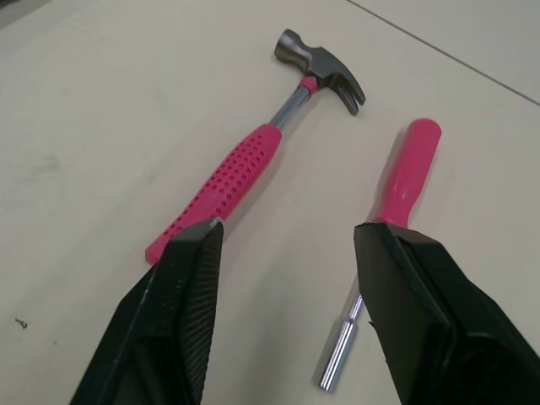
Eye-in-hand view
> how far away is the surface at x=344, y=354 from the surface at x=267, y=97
158 mm
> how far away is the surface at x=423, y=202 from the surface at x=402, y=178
29 mm
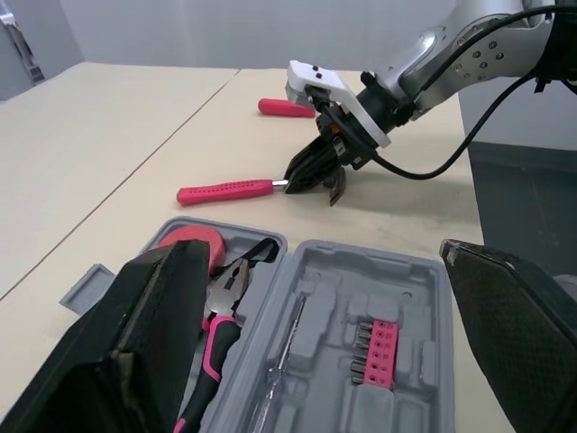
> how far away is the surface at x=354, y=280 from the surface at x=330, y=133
134 mm
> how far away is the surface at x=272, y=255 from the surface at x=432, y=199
172 mm
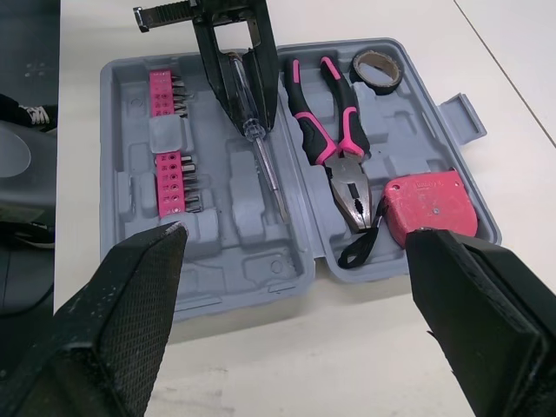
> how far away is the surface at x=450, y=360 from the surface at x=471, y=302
20 mm
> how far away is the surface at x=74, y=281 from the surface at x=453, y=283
206 mm
